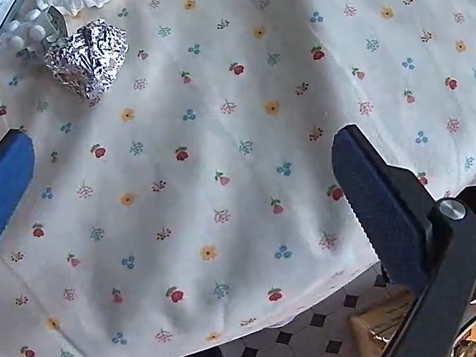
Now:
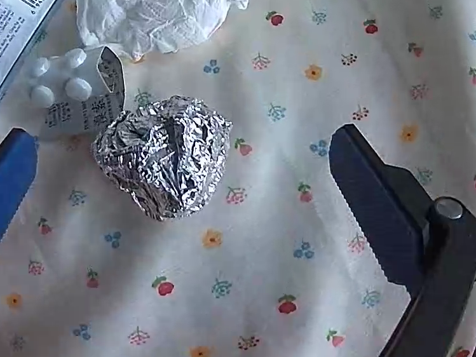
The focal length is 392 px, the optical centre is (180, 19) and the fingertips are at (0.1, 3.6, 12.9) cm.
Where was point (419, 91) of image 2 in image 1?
[264, 3]
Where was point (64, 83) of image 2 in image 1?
[28, 30]
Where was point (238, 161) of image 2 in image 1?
[140, 63]
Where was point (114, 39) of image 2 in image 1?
[59, 3]
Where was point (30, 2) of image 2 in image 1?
out of view
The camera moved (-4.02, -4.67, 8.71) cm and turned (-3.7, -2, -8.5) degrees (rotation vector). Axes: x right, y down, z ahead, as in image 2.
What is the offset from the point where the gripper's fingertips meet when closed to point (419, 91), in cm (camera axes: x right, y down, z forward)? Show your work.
Match in image 1: (264, 3)
Lens distortion: too large to triangulate
Depth by eye ≈ 14.2 cm
Right of the camera ≈ 10.1 cm
Down from the camera ≈ 3.1 cm
From the fingertips = (right, down, depth) - fingertips = (10.1, 3.1, 14.2) - (0.1, 3.6, 12.9) = (10.0, -0.5, 1.3) cm
Would closing now pinch that exact spot? no
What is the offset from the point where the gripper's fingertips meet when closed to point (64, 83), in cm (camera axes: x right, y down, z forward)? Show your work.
Match in image 1: (28, 30)
Lens distortion: small
With the camera's turn undone = (28, 30) rotated by (3.7, 2, 8.5) degrees = (45, -17)
Parallax in y = -17 - 83 = -100 px
Pixels from centre = -17 - 19 = -36 px
Depth = (focal length · move down - pixels from centre · move ahead) / parallax = (392 · (-4.67) - (-36) · 8.71) / (-100) = (-1830.64 - (-313.56)) / (-100) = -1517.08 / (-100) = 15.2 cm
Right of the camera ≈ -4.7 cm
Down from the camera ≈ 2.6 cm
From the fingertips = (right, down, depth) - fingertips = (-4.7, 2.6, 15.2) - (0.1, 3.6, 12.9) = (-4.8, -1.0, 2.3) cm
Would closing now pinch that exact spot? no
